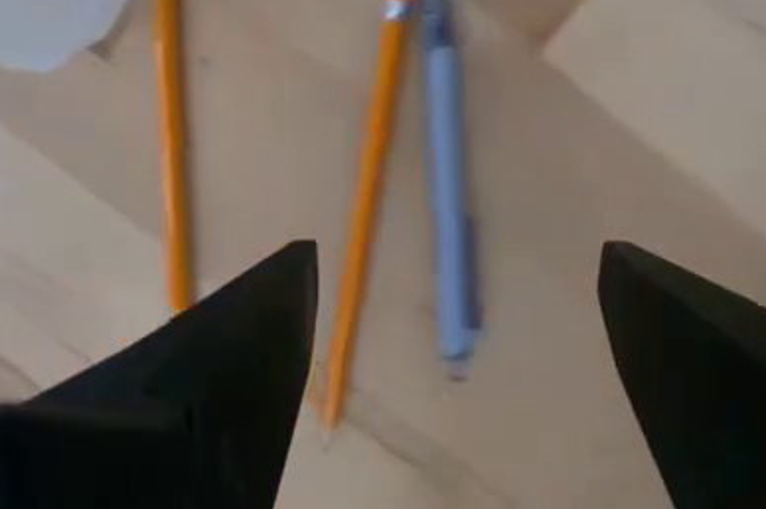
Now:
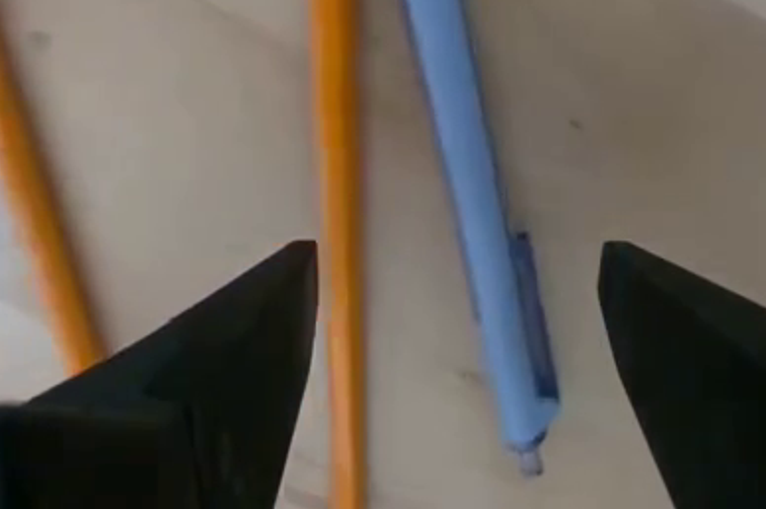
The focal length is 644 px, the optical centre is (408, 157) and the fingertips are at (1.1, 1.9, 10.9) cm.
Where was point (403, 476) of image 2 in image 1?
[373, 374]
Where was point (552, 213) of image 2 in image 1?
[491, 208]
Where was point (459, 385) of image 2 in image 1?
[415, 315]
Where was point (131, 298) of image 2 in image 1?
[219, 235]
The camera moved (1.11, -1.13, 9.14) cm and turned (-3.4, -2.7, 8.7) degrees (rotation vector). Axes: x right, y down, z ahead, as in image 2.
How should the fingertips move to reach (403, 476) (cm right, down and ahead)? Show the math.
Same point in image 1: (373, 374)
Lens distortion: small
Without the rotation = (373, 374) rotated by (3.4, 2.7, -8.7) degrees = (433, 333)
Disparity in y = 333 - 476 = -143 px
Pixels from centre = 333 - 157 = 176 px
Depth = (focal length * move down - pixels from centre * move ahead) / disparity = (644 * (-1.13) - 176 * 9.14) / (-143) = (-727.72 - 1608.64) / (-143) = -2336.36 / (-143) = 16.3 cm
Right of the camera = (x - centre x) * depth / focal length = (403 - 408) * 16.3 / 644 = -0.1 cm
Down from the camera = (y - centre y) * depth / focal length = (476 - 157) * 16.3 / 644 = 8.1 cm
Offset = (right, down, depth) - fingertips = (-0.1, 8.1, 16.3) - (1.1, 1.9, 10.9) = (-1.2, 6.2, 5.4) cm
Would the fingertips close on that exact spot? no
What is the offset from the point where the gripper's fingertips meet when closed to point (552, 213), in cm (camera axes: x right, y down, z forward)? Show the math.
Same point in image 1: (491, 208)
Lens distortion: small
Without the rotation = (491, 208) rotated by (3.4, 2.7, -8.7) degrees = (526, 155)
Disparity in y = 155 - 213 = -58 px
Pixels from centre = 155 - 157 = -2 px
Depth = (focal length * move down - pixels from centre * move ahead) / disparity = (644 * (-1.13) - (-2) * 9.14) / (-58) = (-727.72 - (-18.28)) / (-58) = -709.44 / (-58) = 12.2 cm
Right of the camera = (x - centre x) * depth / focal length = (552 - 408) * 12.2 / 644 = 2.7 cm
Down from the camera = (y - centre y) * depth / focal length = (213 - 157) * 12.2 / 644 = 1.1 cm
Offset = (right, down, depth) - fingertips = (2.7, 1.1, 12.2) - (1.1, 1.9, 10.9) = (1.6, -0.8, 1.3) cm
Would the fingertips close on that exact spot? maybe
